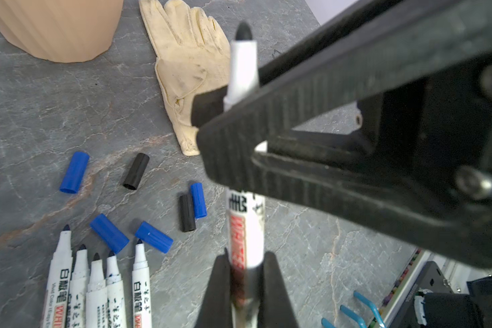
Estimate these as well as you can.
Q1. Is the blue cap at pixel (116, 239) inside a full-height crop that spans from the image's right edge to the gripper? Format: JSON
A1. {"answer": "no"}

Q2. If the white pen at pixel (53, 315) slid into the cream glove at pixel (189, 43), which way would the cream glove at pixel (189, 43) get knocked from the camera's view, left or right? Format: JSON
A2. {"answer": "right"}

Q3. Sideways bump of the black cap at pixel (131, 182) with the gripper: trailing edge is left or right, camera view? Format: JSON
A3. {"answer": "right"}

Q4. With only the camera's flash lighting them and equally reflective surfaces, which should I tell someone will look dimmer, the cream glove at pixel (189, 43) or the white pen at pixel (53, 315)? Format: JSON
A4. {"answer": "the cream glove"}

Q5. If a crop box centered on the white pen at pixel (53, 315) were slid until it was centered on the cream glove at pixel (189, 43), would it slide right or left? Format: JSON
A5. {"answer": "right"}

Q6. Would it be wrong to say the blue cap at pixel (116, 239) is in the left half of the picture? Format: JSON
A6. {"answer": "no"}

